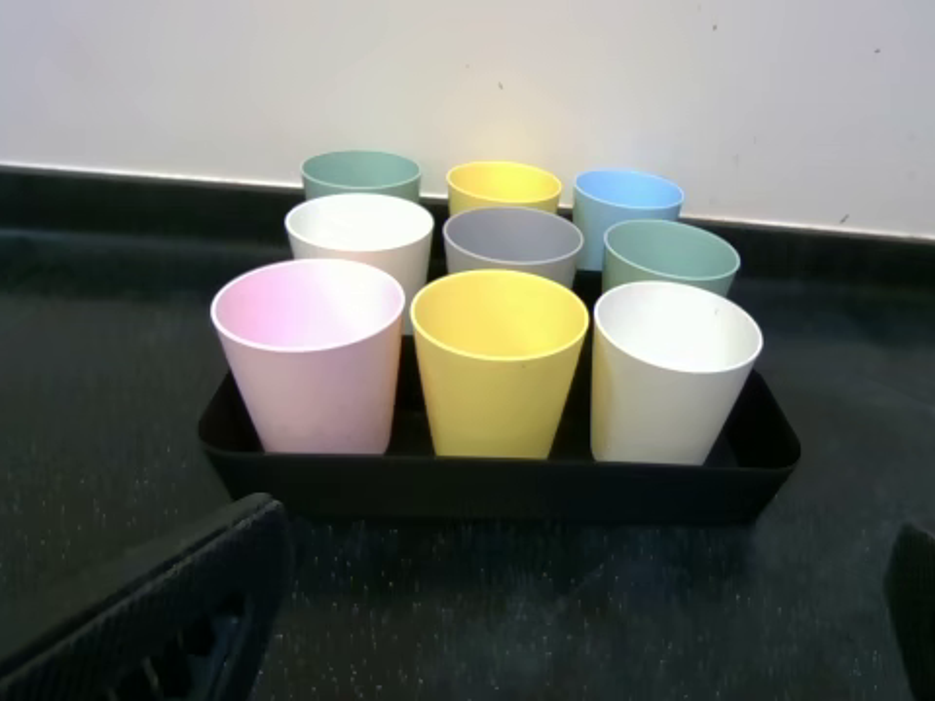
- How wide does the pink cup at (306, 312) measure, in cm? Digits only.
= 6.6
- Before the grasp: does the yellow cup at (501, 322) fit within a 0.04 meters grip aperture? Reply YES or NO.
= NO
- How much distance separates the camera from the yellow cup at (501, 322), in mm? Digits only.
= 294
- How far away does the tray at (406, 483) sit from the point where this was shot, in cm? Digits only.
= 26.6
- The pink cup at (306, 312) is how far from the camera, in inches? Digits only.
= 11.4
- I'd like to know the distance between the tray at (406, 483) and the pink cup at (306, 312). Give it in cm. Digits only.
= 9.3
